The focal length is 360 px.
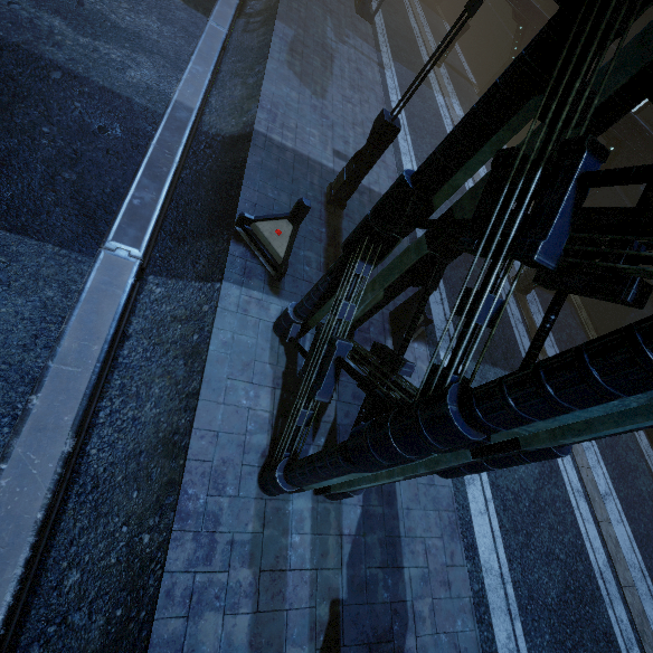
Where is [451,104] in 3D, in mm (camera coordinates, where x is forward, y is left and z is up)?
(19324, -6846, 12249)

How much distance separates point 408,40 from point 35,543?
27581 mm

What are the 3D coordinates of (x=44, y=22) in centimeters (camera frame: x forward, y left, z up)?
(860, 704, 757)

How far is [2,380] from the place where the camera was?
514 cm

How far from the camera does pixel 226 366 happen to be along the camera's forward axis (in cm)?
580

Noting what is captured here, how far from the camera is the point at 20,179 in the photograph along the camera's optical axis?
6558 mm

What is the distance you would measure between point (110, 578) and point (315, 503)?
2.74m

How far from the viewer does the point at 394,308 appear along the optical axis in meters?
8.66

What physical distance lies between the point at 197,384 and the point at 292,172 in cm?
611

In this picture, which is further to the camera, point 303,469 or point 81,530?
point 81,530

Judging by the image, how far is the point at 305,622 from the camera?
477 centimetres

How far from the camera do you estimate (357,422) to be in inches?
218

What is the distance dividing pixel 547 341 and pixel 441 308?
16.0ft

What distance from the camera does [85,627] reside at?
428 centimetres

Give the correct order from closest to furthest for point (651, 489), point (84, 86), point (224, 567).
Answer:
point (224, 567)
point (84, 86)
point (651, 489)

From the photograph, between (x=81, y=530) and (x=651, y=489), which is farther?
(x=651, y=489)

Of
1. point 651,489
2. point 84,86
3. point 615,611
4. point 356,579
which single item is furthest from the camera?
point 651,489

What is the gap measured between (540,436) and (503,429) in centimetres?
56

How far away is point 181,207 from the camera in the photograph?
8.02 meters

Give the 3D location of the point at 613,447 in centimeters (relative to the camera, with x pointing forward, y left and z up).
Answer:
(1086, -854, -359)

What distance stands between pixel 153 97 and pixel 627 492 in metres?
16.8

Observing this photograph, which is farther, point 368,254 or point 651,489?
point 651,489

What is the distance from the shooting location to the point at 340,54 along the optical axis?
48.0 ft
